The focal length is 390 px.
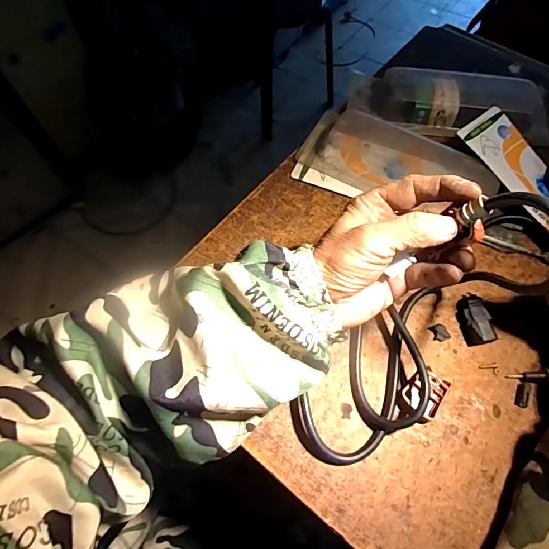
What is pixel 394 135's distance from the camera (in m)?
0.41

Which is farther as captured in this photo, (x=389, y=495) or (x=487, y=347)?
(x=487, y=347)

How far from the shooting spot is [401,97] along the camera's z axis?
44.0cm

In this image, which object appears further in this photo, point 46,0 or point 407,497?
point 46,0

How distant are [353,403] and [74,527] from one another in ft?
0.69

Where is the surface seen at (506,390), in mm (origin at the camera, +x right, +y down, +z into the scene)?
(201, 100, 328)

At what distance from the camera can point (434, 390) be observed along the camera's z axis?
32.4cm

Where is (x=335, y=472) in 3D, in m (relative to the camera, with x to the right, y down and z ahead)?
(0.049, 0.154, 0.305)

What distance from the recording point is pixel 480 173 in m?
0.38

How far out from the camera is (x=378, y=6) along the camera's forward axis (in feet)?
6.61

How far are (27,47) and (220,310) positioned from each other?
137.5cm

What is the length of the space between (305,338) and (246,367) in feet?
0.14

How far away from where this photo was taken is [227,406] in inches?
9.99

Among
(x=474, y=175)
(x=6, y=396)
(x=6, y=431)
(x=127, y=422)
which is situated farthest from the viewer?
(x=474, y=175)

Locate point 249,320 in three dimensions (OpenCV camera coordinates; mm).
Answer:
(-16, 32, 270)

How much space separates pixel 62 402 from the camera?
26.5 cm

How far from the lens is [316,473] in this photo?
1.003ft

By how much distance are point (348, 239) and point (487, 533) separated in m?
0.24

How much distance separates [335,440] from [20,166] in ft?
4.52

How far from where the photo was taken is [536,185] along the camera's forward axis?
40.2cm

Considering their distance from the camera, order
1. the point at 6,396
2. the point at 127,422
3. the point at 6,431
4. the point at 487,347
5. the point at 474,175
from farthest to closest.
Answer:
the point at 474,175, the point at 487,347, the point at 127,422, the point at 6,396, the point at 6,431

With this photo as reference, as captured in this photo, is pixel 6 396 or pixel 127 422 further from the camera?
pixel 127 422

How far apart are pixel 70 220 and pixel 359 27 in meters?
1.70
